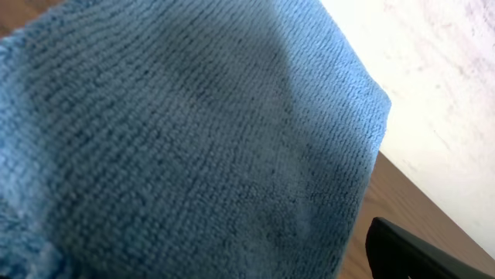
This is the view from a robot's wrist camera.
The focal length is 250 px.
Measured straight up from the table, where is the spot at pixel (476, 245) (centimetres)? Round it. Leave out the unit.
0
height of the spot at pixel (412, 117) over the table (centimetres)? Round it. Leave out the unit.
5
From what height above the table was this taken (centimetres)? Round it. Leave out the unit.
17
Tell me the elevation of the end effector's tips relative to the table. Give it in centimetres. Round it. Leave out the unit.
9
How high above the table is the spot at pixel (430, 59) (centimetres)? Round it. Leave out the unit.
10
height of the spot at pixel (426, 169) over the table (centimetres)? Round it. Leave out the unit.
2
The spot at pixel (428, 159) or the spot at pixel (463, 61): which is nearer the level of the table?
spot at pixel (428, 159)
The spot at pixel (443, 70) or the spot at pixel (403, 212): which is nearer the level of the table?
spot at pixel (403, 212)
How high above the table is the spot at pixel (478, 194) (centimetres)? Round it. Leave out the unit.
5
